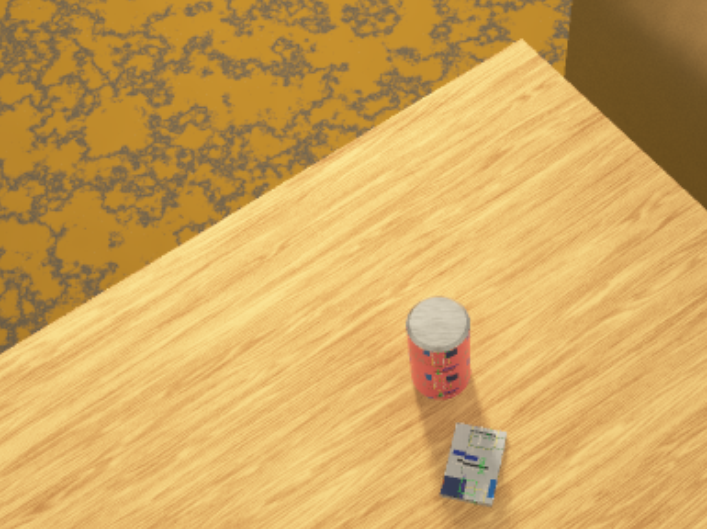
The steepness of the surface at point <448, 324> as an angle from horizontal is 0°.
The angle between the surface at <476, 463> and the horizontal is 0°.
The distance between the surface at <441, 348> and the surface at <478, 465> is 147 millimetres.
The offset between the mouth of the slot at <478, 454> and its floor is 6 millimetres.
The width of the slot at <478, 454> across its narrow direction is 28 millimetres.
